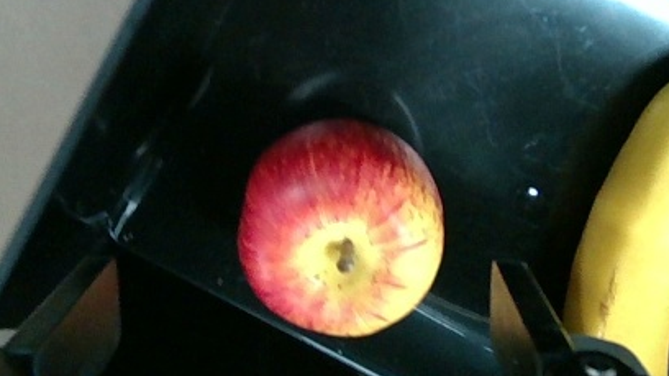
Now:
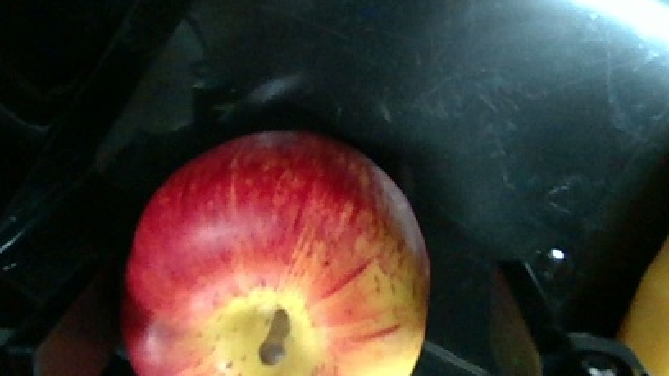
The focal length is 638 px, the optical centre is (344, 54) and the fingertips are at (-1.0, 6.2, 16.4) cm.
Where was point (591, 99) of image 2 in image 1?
[547, 78]
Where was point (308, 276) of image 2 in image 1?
[366, 212]
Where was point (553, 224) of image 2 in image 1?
[527, 170]
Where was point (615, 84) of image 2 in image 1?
[564, 66]
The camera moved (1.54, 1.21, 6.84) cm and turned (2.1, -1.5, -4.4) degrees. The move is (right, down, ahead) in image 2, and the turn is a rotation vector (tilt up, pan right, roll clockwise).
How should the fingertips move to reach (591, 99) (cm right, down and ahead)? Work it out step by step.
Same point in image 1: (547, 78)
Lens distortion: small
Without the rotation = (547, 78) rotated by (-2.1, 1.5, 4.4) degrees = (563, 118)
Parallax in x = 563 - 591 = -28 px
Pixels from centre = 563 - 344 = 219 px
Depth = (focal length · move right - pixels from centre · move ahead) / parallax = (638 · 1.54 - 219 · 6.84) / (-28) = (982.52 - 1497.96) / (-28) = -515.44 / (-28) = 18.4 cm
Right of the camera = (x - centre x) · depth / focal length = (591 - 344) · 18.4 / 638 = 7.1 cm
Down from the camera = (y - centre y) · depth / focal length = (99 - 54) · 18.4 / 638 = 1.3 cm
From the fingertips = (right, down, depth) - fingertips = (7.1, 1.3, 18.4) - (-1.0, 6.2, 16.4) = (8.1, -4.9, 2.0) cm
Is that point where the fingertips would close? no
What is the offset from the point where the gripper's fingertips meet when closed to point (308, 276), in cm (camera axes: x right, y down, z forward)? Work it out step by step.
Same point in image 1: (366, 212)
Lens distortion: small
Without the rotation = (366, 212) rotated by (-2.1, 1.5, 4.4) degrees = (370, 239)
Parallax in x = 370 - 308 = 62 px
Pixels from centre = 370 - 344 = 26 px
Depth = (focal length · move right - pixels from centre · move ahead) / parallax = (638 · 1.54 - 26 · 6.84) / 62 = (982.52 - 177.84) / 62 = 804.68 / 62 = 13.0 cm
Right of the camera = (x - centre x) · depth / focal length = (308 - 344) · 13.0 / 638 = -0.7 cm
Down from the camera = (y - centre y) · depth / focal length = (276 - 54) · 13.0 / 638 = 4.5 cm
From the fingertips = (right, down, depth) - fingertips = (-0.7, 4.5, 13.0) - (-1.0, 6.2, 16.4) = (0.3, -1.7, -3.4) cm
Is that point where the fingertips would close? no
